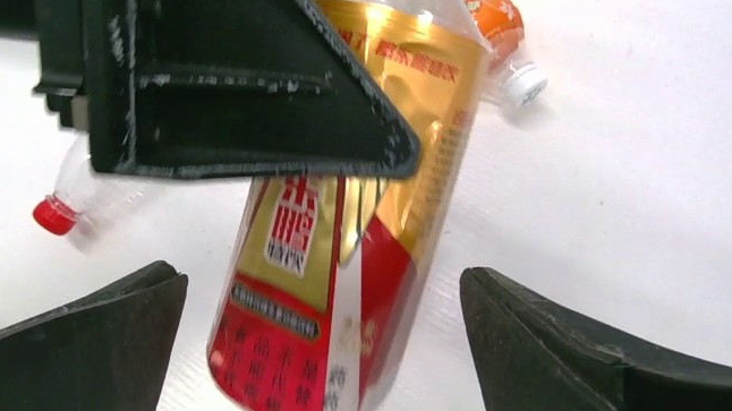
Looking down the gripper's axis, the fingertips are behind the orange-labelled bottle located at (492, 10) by 259 mm.
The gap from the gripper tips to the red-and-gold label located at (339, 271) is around 8 mm.
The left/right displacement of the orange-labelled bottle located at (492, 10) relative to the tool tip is 121 mm to the right.
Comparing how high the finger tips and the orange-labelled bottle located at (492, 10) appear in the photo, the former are lower.
